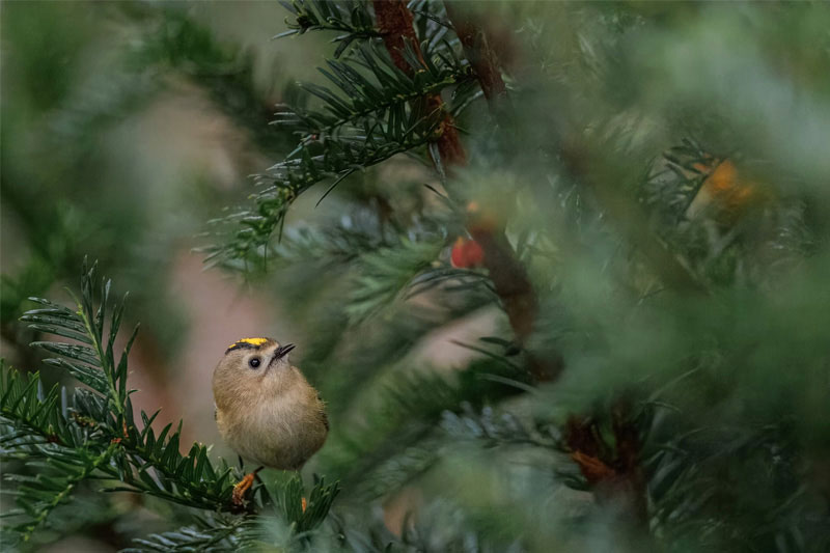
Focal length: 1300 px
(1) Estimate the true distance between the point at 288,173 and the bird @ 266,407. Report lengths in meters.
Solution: About 0.18 metres.
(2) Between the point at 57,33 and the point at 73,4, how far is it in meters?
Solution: About 0.03 metres.
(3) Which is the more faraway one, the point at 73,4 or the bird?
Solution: The point at 73,4.
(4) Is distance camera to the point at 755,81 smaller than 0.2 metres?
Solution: No.
